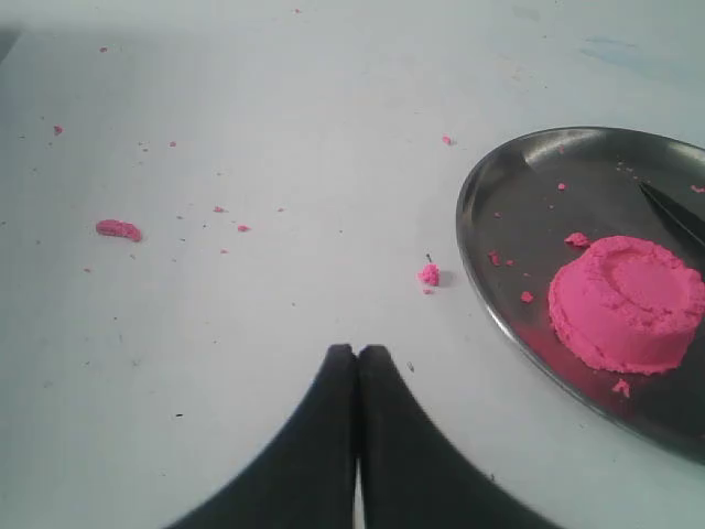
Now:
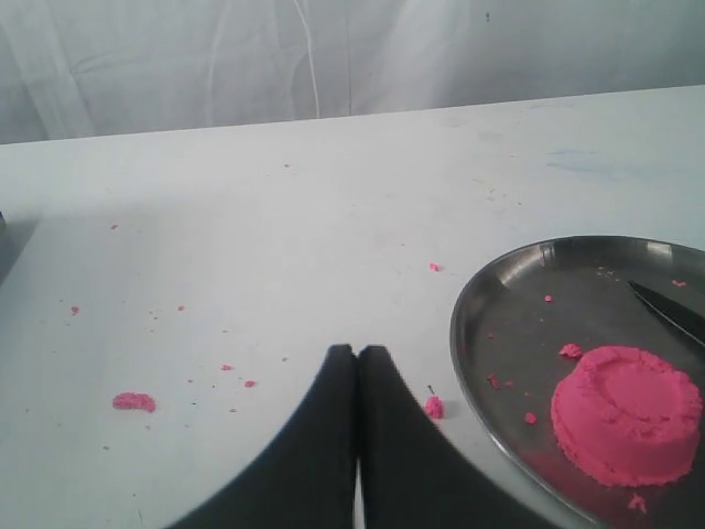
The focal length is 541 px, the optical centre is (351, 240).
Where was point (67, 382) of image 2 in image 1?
[50, 201]
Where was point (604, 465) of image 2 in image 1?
[594, 349]
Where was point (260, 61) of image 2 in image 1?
out of view
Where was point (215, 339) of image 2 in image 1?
[207, 181]
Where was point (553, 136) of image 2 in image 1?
[595, 18]
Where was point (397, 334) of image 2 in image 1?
[400, 201]
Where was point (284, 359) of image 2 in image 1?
[278, 211]
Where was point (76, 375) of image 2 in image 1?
[59, 195]
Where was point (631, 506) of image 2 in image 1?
[615, 389]
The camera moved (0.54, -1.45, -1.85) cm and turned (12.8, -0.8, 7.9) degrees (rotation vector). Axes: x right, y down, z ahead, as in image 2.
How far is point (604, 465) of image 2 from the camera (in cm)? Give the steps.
Same point in image 1: (594, 349)
Lens distortion: small
With the camera's turn undone = (594, 349) rotated by (-12.8, 0.8, -7.9) degrees = (642, 445)
Disparity in x = 642 - 604 = 38 px
Pixels from centre = 642 - 351 = 291 px
Depth = (focal length × move right - pixels from centre × move ahead) / disparity = (541 × 0.54 - 291 × (-1.85)) / 38 = (292.14 - (-538.35)) / 38 = 830.49 / 38 = 21.9 cm
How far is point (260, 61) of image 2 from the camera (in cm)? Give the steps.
Same point in image 1: out of view, so can't triangulate
Estimated depth ≈ 77.0 cm
